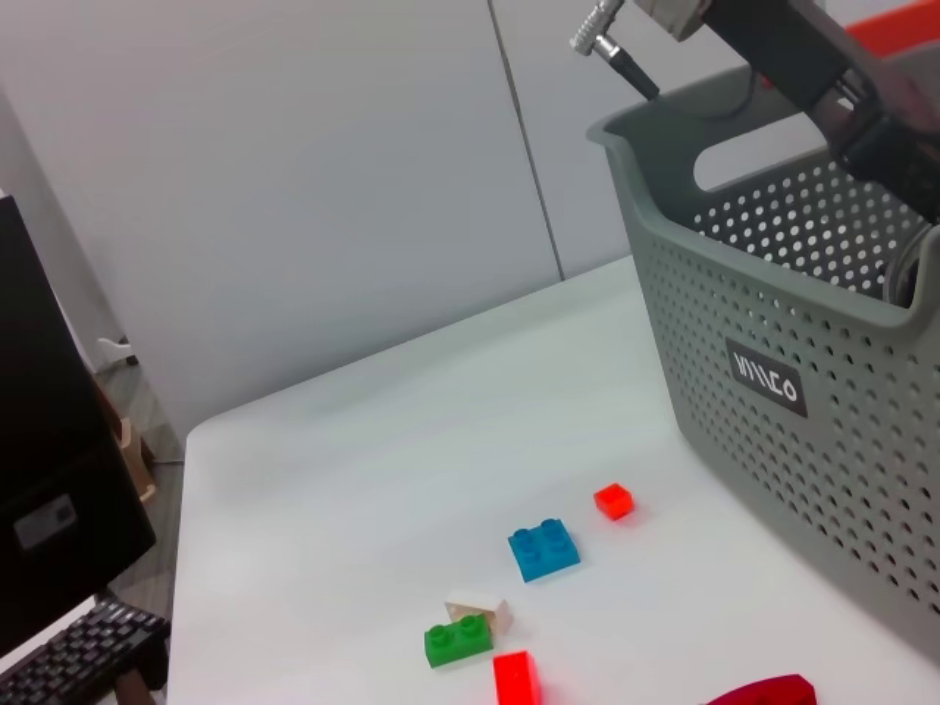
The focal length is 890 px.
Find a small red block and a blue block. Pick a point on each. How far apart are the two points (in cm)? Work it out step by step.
Small red block: pixel (611, 500), depth ~ 49.9 cm
Blue block: pixel (544, 550), depth ~ 48.0 cm
Difference across the image ~ 4.6 cm
Depth difference = 49.9 - 48.0 = 1.9 cm
Straight-line distance = sqrt(difference across the image**2 + depth difference**2) = sqrt(4.6**2 + 1.9**2) = 5.0 cm
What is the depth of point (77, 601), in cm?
83.3
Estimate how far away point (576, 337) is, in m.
0.743
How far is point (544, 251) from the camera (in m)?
0.871
